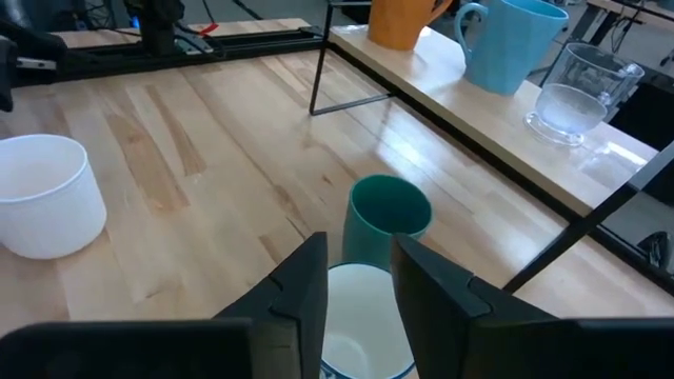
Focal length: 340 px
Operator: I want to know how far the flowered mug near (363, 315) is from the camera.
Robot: 23.4 centimeters
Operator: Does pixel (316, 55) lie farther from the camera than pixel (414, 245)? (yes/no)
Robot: yes
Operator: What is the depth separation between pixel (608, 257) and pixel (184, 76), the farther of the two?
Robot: 13.3 centimeters
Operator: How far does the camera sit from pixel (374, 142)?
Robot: 56.4 centimeters
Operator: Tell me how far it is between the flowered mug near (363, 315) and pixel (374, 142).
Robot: 37.0 centimeters
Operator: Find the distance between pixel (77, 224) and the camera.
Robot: 30.9 centimeters
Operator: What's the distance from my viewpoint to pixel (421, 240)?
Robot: 42.9 centimeters
